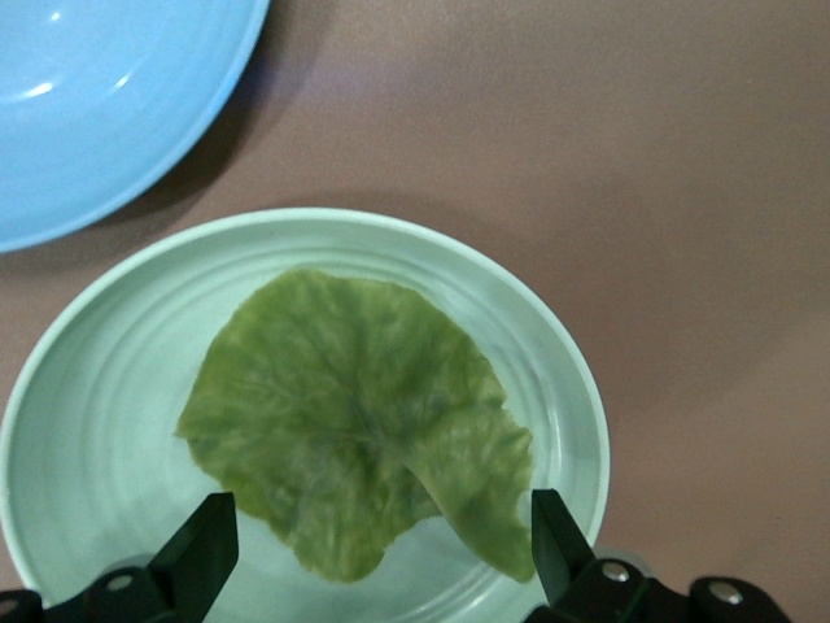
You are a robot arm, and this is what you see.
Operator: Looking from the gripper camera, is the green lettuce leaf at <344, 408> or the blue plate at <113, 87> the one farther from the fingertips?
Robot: The blue plate.
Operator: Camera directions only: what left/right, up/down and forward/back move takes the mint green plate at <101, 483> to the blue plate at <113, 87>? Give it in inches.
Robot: 1.0 inches right, 4.9 inches up, 1.4 inches back.
